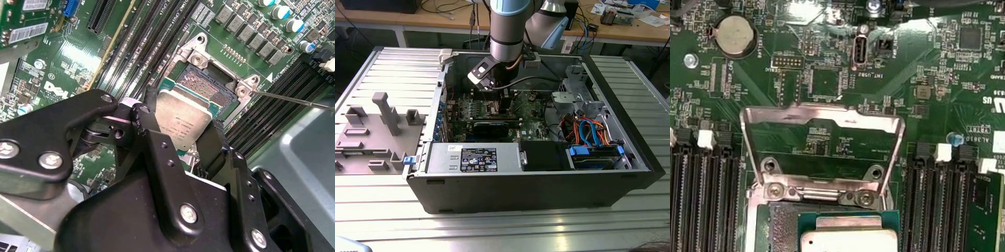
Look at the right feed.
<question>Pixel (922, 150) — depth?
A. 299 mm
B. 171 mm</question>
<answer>B</answer>
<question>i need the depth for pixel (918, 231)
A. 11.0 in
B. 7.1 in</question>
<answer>B</answer>
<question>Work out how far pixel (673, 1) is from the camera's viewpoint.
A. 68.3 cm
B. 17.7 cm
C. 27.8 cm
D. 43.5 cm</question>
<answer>B</answer>
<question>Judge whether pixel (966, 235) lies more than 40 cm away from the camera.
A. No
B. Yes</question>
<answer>A</answer>
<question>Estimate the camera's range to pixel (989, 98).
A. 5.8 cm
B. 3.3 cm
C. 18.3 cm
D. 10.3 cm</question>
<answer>C</answer>
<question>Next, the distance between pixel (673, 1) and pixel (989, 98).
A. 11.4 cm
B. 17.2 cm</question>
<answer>B</answer>
